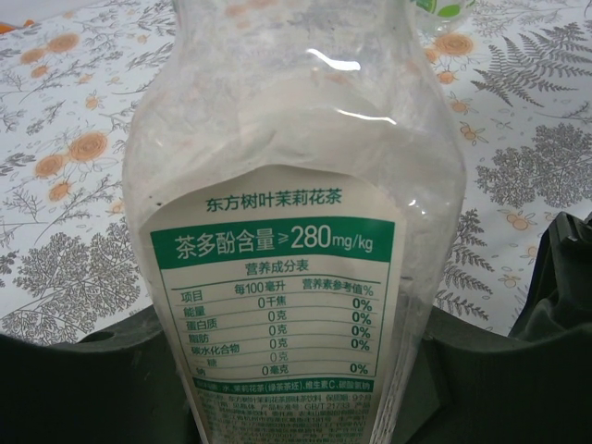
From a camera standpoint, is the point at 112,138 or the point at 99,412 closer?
the point at 99,412

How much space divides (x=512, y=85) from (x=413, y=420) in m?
0.388

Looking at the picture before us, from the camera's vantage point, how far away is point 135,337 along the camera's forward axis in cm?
7.5

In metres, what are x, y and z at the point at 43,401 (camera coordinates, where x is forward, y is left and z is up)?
(0.046, 0.032, -0.023)

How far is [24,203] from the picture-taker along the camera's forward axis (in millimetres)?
340

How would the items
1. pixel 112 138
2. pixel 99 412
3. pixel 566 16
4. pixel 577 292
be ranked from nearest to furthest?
pixel 99 412, pixel 577 292, pixel 112 138, pixel 566 16

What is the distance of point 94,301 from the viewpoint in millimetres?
286

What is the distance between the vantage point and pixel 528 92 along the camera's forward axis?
354 millimetres

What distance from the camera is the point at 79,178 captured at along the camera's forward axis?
13.79 inches

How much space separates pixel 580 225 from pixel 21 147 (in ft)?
1.576

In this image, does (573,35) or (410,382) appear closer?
(410,382)

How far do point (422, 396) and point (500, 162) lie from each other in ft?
0.995

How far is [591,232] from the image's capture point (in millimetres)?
172

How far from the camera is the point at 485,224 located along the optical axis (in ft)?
0.945

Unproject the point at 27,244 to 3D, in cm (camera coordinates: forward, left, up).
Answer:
(31.8, 23.5, -1.9)

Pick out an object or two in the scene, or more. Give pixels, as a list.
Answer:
- clear bottle (287, 185)

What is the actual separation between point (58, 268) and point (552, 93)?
1.584 ft

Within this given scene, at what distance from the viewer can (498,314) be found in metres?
0.253
